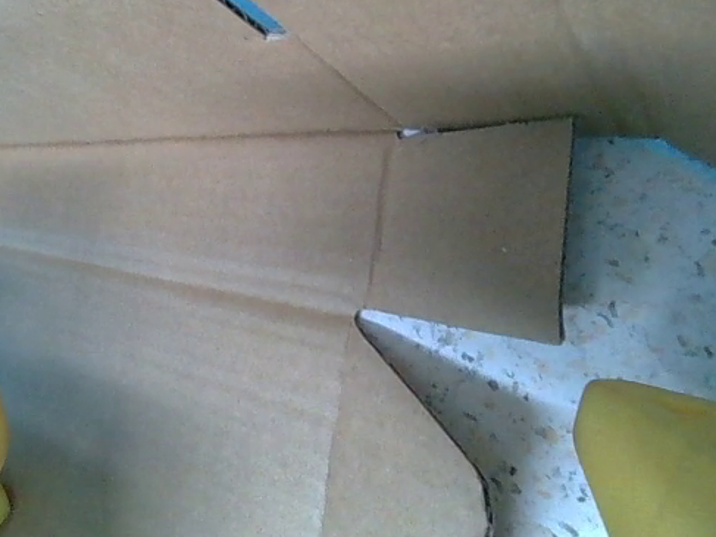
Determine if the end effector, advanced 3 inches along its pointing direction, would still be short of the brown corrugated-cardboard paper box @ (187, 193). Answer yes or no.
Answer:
Yes
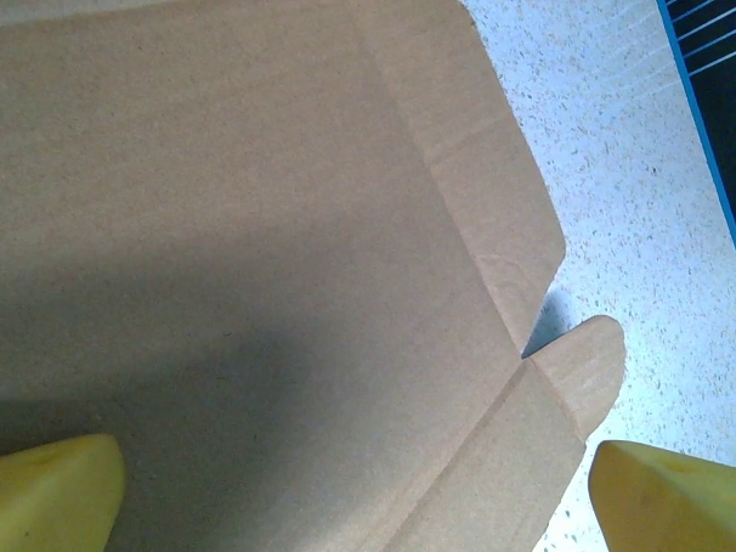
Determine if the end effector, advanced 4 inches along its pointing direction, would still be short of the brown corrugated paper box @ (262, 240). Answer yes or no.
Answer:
No
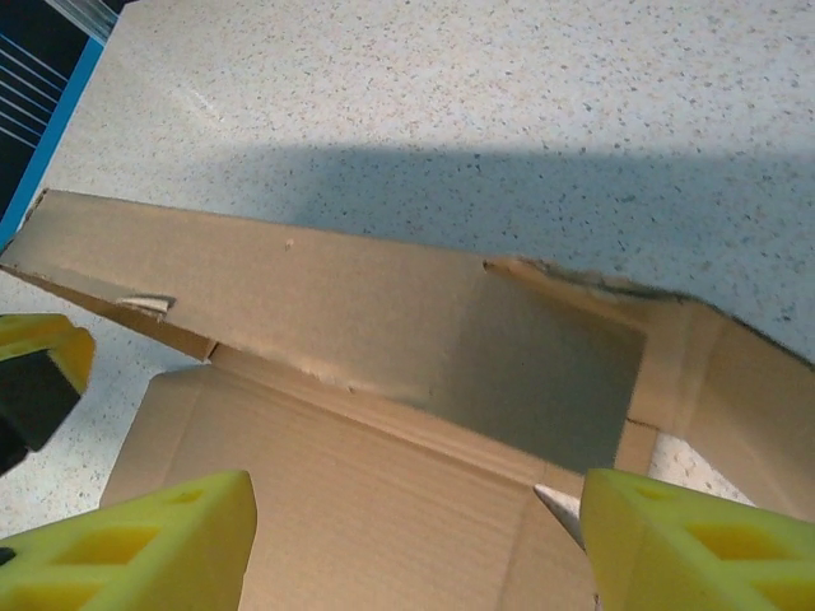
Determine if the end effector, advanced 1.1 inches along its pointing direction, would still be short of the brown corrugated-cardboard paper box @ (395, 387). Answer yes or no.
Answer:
Yes
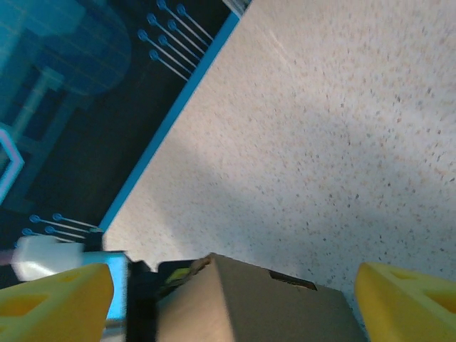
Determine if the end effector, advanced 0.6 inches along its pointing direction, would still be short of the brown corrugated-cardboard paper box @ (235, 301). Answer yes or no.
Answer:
Yes
